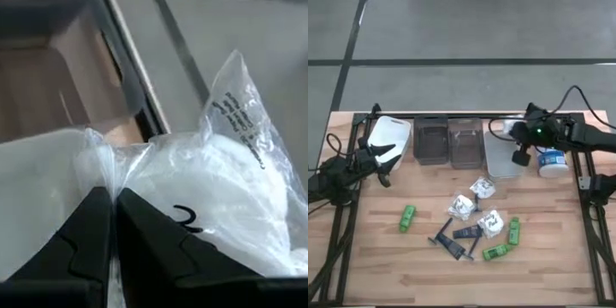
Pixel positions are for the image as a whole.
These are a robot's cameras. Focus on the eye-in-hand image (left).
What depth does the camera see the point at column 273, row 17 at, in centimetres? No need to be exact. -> 249
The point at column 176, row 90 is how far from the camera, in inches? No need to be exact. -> 70
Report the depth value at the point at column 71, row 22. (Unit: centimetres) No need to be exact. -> 38
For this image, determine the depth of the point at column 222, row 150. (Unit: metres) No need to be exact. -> 0.15
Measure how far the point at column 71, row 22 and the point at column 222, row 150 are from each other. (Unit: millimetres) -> 288
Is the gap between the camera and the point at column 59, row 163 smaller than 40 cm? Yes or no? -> Yes
